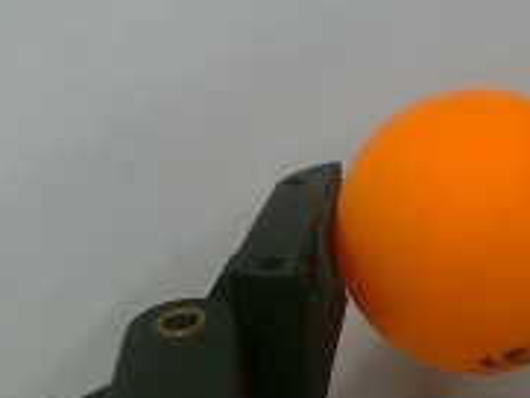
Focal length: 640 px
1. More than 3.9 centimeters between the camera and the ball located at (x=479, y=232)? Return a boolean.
True
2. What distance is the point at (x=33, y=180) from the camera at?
16.1 centimeters
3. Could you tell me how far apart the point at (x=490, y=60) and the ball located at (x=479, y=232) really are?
10.9 centimeters
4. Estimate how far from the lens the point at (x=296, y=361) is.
7.3 centimeters
